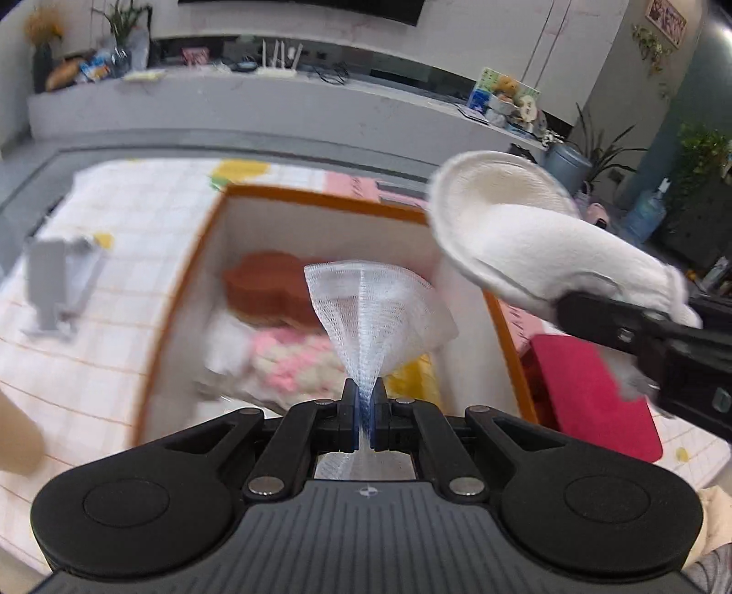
Input: For this image, determine the depth of pixel (465, 237). (in centimeters) Reply in plain English.
Output: 13.9 cm, roughly.
Input: Give the range difference of pixel (301, 302) relative to pixel (574, 246). (in centimeters) Reply in plain English.
Output: Estimated 14.1 cm.
Input: What's the depth of pixel (420, 372) in this frame, in centimeters? Reply in plain English.
Output: Roughly 27.3 cm from the viewpoint.
Input: What's the depth of pixel (363, 68) in this frame, in centimeters? Reply in plain English.
Output: About 147.8 cm from the camera.
Input: Straight-line distance, pixel (509, 363) to pixel (574, 246), in centimeters? Reply in plain English.
Output: Best guess: 10.9 cm.
Input: Please tell me the depth of pixel (509, 363) as seen from the camera. (in centimeters) Reply in plain English.
Output: Pixel (509, 363) sits about 20.5 cm away.
Input: What distance is pixel (471, 227) from the camera at, in centimeters? Reply in plain English.
Output: The camera is 14.1 cm from pixel (471, 227).
